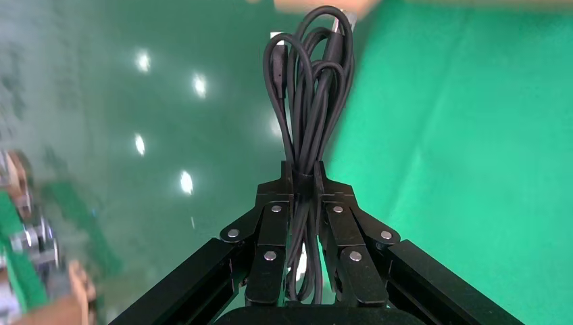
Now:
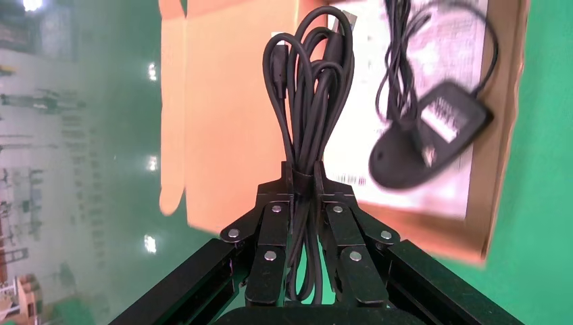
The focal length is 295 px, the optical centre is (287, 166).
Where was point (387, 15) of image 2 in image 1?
out of view
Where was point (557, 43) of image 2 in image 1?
out of view
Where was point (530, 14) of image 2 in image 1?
out of view
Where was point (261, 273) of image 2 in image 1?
on the gripper
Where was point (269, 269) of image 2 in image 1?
on the gripper
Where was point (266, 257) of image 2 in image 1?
on the gripper
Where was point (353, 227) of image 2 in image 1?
on the gripper
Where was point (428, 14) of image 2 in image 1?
out of view
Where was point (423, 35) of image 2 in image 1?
out of view
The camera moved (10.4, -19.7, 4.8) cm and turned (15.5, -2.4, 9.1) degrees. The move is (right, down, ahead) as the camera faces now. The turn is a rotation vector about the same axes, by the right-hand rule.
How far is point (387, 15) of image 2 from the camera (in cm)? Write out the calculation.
Match in image 1: out of view, so can't triangulate
Depth by eye ≈ 27.0 cm
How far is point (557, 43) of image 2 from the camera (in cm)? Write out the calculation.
Match in image 1: out of view, so can't triangulate
Depth by eye ≈ 20.8 cm
